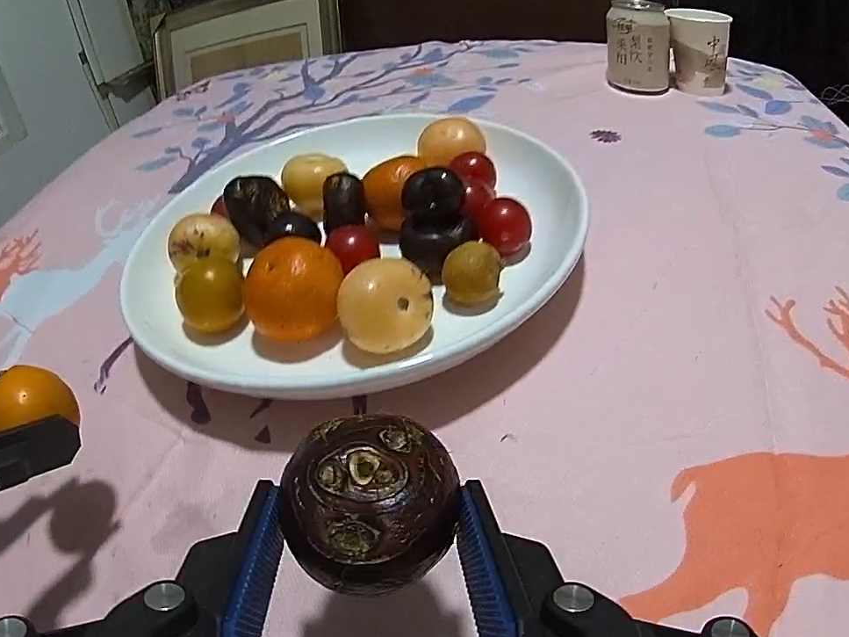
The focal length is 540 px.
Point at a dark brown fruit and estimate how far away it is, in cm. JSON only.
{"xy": [369, 512], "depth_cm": 10.8}
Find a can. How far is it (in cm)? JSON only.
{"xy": [636, 47], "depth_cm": 40.7}
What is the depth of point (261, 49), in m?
1.343
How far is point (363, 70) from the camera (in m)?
0.595
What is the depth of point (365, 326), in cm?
22.3
